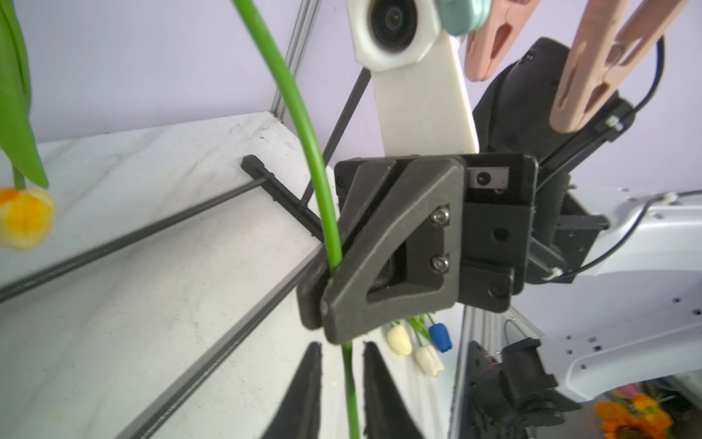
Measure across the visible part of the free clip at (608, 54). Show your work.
Real size ≈ 3.3 cm
Edge pixels: (577, 29), (631, 73)
Apparent size = √((631 - 577)² + (73 - 29)²) = 70 px
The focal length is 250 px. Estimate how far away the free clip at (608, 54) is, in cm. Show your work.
Distance = focal length × real size / apparent size = 250 × 3.3 / 70 = 11.8 cm
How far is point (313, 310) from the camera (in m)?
0.077
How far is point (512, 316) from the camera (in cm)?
64.4
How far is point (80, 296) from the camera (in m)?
0.270
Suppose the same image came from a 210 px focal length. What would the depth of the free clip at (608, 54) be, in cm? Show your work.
Distance = focal length × real size / apparent size = 210 × 3.3 / 70 = 9.9 cm
